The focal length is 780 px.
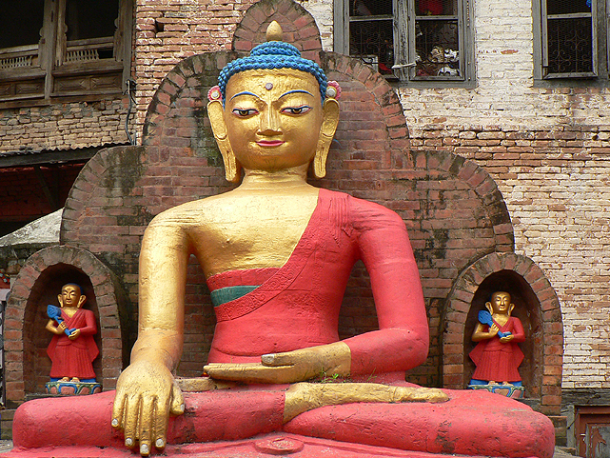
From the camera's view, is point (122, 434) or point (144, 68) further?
point (144, 68)

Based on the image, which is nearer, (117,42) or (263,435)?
(263,435)

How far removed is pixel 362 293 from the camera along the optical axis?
19.0 feet

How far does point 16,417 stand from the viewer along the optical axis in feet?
13.9

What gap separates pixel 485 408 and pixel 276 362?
1.15m

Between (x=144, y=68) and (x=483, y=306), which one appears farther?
(x=144, y=68)

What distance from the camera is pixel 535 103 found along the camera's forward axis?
353 inches

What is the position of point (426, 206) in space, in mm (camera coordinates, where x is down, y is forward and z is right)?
(-174, 5930, 927)

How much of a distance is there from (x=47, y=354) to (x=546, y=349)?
11.9 ft

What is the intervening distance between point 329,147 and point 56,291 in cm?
232

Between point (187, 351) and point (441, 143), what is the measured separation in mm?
4457

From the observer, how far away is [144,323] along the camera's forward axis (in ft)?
15.9

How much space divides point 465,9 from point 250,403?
6356mm

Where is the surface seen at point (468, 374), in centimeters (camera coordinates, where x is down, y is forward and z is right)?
(106, 565, 119)

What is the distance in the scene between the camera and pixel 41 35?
1243cm

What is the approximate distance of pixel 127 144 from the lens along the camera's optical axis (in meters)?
11.5

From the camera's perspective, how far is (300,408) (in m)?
4.26

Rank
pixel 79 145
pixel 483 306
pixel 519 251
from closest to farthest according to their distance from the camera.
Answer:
pixel 483 306 < pixel 519 251 < pixel 79 145

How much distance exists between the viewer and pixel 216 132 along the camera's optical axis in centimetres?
569

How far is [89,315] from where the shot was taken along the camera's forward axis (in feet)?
18.7

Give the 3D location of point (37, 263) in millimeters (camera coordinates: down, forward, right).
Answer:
(247, 5625, -1926)

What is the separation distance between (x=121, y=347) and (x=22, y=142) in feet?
25.5

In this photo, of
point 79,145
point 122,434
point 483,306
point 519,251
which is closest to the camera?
point 122,434
